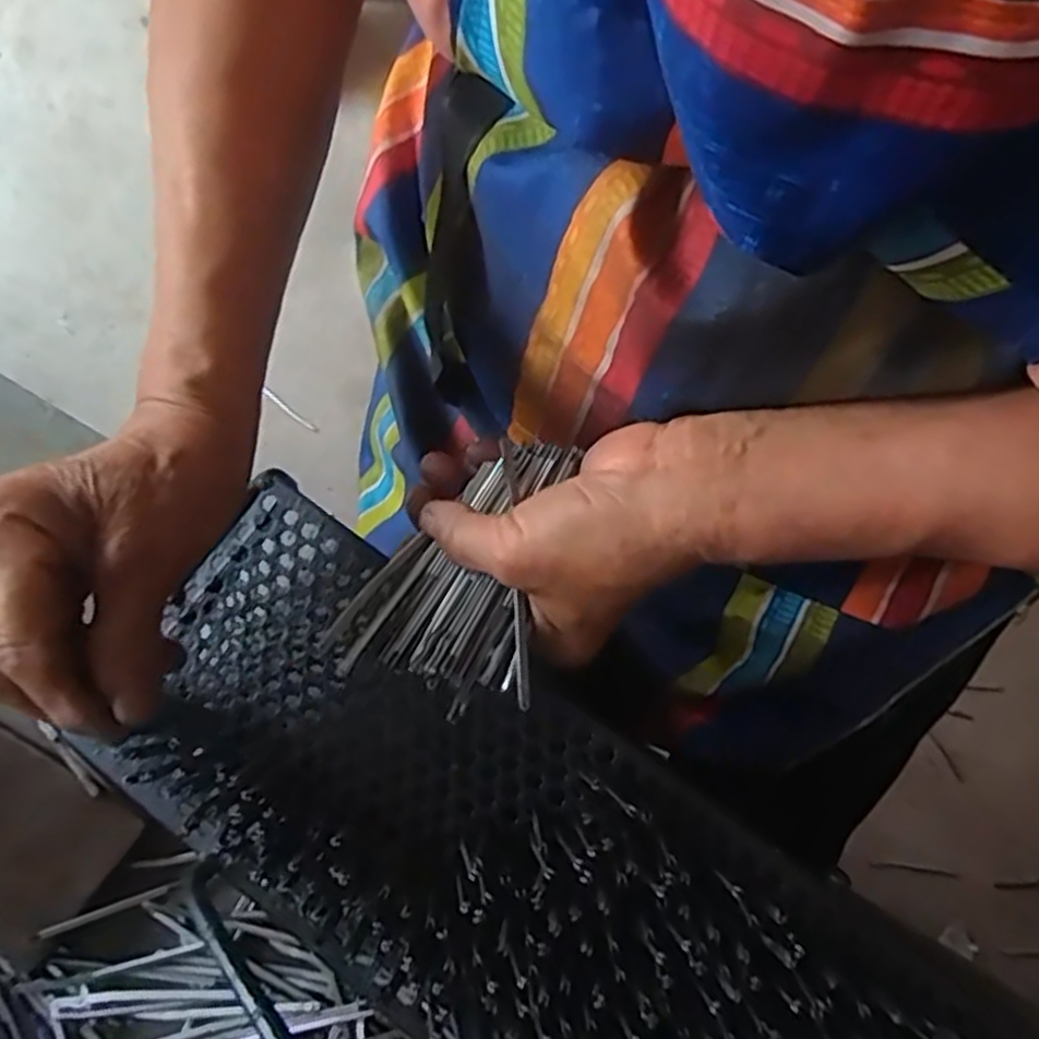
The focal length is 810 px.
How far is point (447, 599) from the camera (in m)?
0.312
